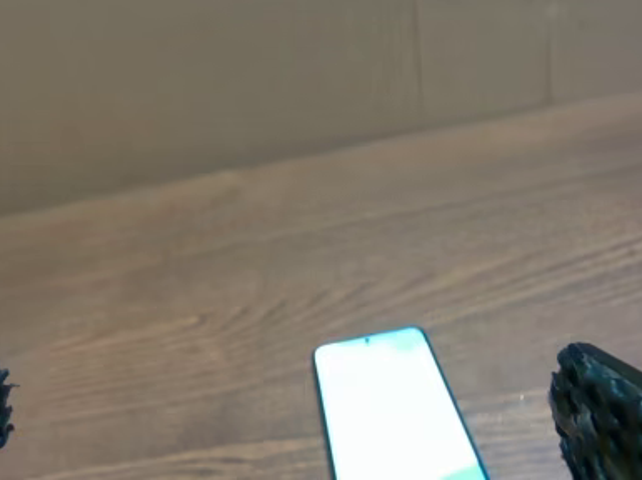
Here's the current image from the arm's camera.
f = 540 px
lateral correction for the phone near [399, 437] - Right.
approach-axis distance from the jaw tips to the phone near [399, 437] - 13 centimetres.
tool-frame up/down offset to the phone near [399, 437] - 19 centimetres down.
